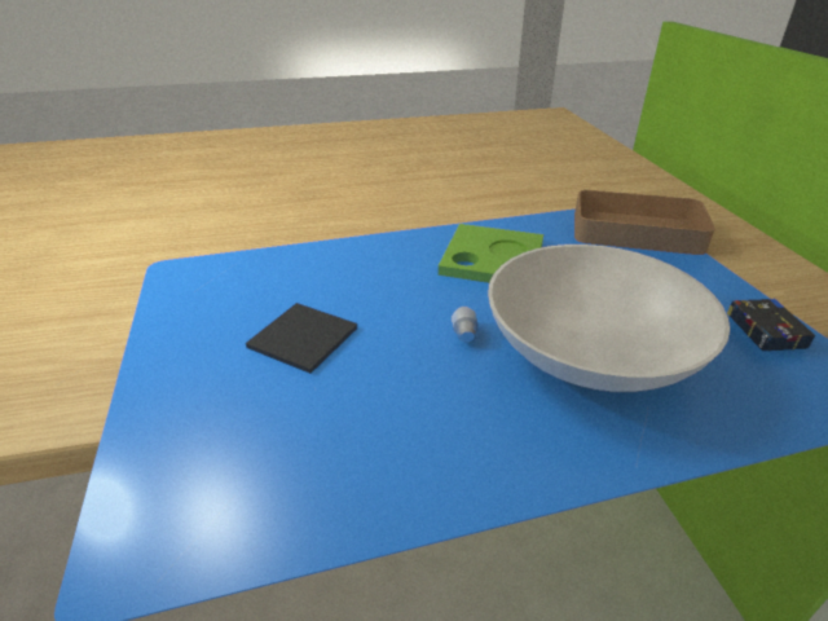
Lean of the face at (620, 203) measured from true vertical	0°
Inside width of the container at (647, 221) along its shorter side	3 inches
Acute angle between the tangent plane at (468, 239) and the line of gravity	90°
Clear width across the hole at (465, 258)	1 inch
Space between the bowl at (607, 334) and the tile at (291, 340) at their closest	5 inches
